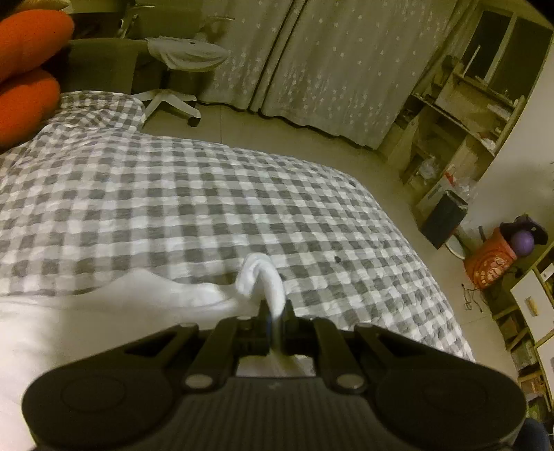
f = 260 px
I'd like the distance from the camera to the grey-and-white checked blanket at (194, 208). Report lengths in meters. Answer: Its depth is about 0.275 meters.
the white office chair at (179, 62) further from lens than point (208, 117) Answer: Nope.
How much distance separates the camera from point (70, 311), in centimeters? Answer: 14.2 centimeters, roughly.
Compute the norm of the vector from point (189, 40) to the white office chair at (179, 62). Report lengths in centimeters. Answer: Looks like 26.7 centimeters.
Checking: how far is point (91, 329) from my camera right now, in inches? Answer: That's 5.4 inches.
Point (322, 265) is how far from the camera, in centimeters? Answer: Its depth is about 28.5 centimeters.
